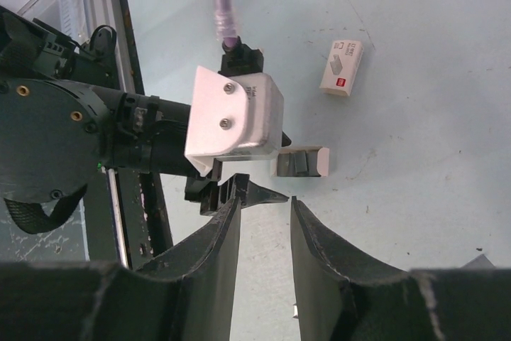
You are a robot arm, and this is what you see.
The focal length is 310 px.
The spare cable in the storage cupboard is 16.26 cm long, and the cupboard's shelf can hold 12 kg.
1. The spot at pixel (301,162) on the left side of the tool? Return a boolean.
False
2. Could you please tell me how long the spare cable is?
16.26 cm
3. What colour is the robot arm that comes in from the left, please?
The robot arm is mostly black.
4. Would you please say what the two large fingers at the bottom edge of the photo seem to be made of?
They seem to be made of dark plastic.
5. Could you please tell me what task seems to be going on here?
A robot arm seems to be handling a small block-like object above a flat surface.
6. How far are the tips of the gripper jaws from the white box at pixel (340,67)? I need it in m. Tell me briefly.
Distance is 0.221 m.
